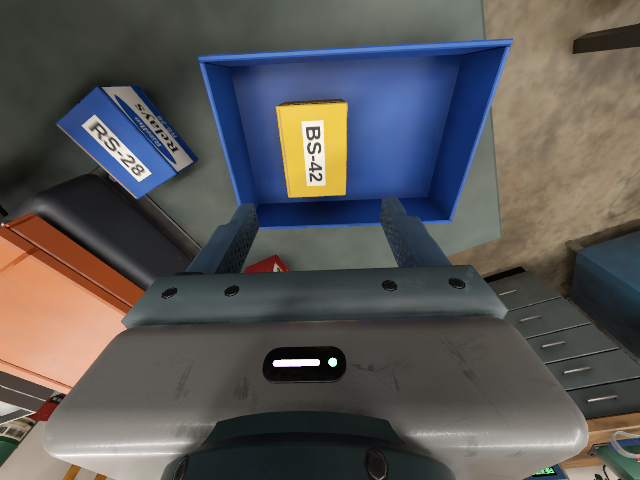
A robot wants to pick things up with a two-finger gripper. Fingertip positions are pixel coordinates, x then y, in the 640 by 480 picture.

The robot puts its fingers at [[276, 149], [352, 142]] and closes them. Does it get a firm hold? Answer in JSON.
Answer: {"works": true}

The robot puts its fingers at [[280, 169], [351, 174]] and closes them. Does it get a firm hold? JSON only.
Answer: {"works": true}

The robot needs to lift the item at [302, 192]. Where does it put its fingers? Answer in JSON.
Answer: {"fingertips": [[275, 150], [353, 145]]}

